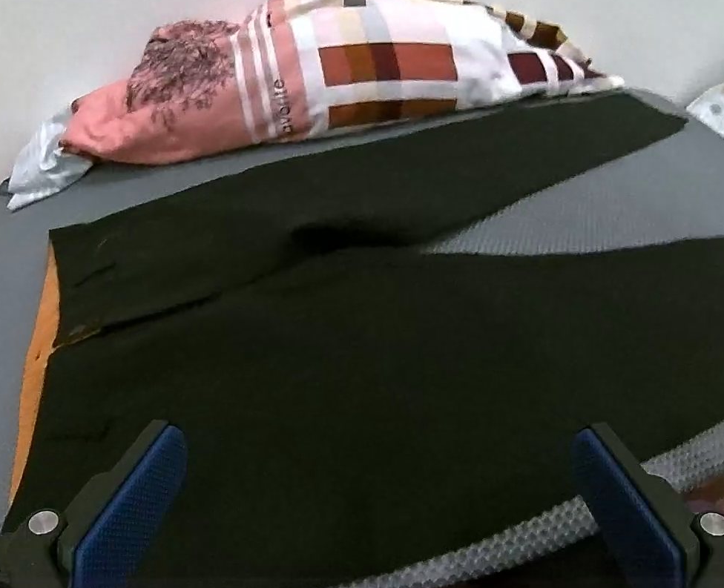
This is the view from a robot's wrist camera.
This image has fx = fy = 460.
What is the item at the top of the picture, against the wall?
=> It is a bundle of patterned fabric in pink, white and brown, possibly a folded blanket or bedding.
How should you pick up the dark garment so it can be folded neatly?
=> Pinch it gently at the waistband edge and lift slowly, keeping the fabric smooth so it doesn't bunch up.
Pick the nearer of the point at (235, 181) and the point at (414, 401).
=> The point at (414, 401)
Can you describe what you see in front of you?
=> A pair of dark trousers with an orange inner waistband is laid out on a gray mattress-like surface, with a patterned pink, white and brown cloth bundle behind it and two blue-padded gripper fingers in the foreground.
